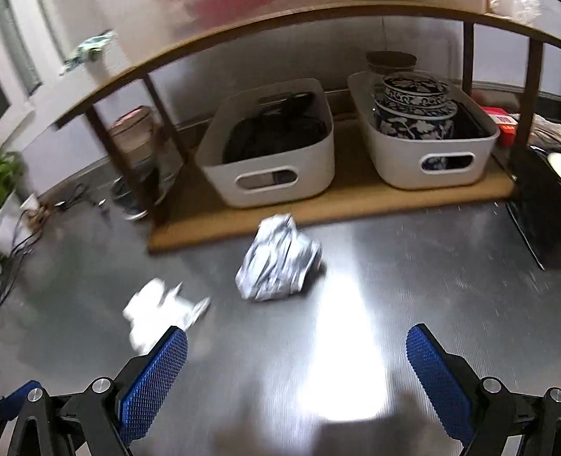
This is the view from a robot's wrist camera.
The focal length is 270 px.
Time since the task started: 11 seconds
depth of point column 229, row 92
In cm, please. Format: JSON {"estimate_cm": 39.0}
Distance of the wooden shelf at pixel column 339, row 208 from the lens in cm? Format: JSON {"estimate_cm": 26.3}
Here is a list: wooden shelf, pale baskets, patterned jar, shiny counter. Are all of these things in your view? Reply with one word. Yes
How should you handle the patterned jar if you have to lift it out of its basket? Grip it gently but firmly and lift it straight up so it doesn't knock against the basket or fall.
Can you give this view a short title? Crumpled Scraps on a Kitchen Counter
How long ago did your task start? My task started 11 seconds ago.
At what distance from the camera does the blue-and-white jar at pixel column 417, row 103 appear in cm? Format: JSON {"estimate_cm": 19.8}
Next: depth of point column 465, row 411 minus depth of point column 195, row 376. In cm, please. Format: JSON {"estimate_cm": -14.0}
